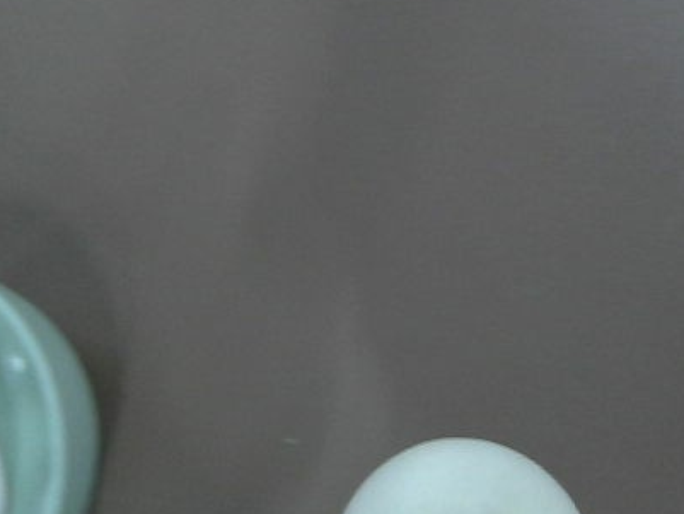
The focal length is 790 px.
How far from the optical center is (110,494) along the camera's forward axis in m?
0.316

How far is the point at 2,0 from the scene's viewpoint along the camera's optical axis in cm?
35.0

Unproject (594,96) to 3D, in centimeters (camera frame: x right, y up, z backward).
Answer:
(9.2, 5.8, -27.8)

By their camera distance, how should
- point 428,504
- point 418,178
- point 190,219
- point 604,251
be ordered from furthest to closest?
point 190,219, point 418,178, point 604,251, point 428,504

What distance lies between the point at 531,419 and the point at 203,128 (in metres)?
0.168

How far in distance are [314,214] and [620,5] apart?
0.452ft

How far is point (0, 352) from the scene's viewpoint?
11.84 inches

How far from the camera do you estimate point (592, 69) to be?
0.279 metres

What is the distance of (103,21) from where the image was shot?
0.335 meters

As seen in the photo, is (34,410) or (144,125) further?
(144,125)

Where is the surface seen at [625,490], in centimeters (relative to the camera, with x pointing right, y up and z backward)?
(9.5, -7.9, -26.5)

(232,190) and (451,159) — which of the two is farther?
(232,190)

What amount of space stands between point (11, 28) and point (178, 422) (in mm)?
184

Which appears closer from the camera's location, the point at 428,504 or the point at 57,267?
the point at 428,504

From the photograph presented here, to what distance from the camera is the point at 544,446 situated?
273mm

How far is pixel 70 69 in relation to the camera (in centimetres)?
33.7

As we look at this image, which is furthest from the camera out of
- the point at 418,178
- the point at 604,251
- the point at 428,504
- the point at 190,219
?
the point at 190,219

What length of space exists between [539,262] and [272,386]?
0.359 feet

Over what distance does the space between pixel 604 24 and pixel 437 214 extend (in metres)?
0.093

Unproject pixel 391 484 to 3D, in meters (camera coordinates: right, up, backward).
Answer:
(0.010, -0.047, -0.166)

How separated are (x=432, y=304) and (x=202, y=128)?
11.7cm

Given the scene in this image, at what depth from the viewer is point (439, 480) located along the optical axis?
165mm

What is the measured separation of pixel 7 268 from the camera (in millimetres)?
337
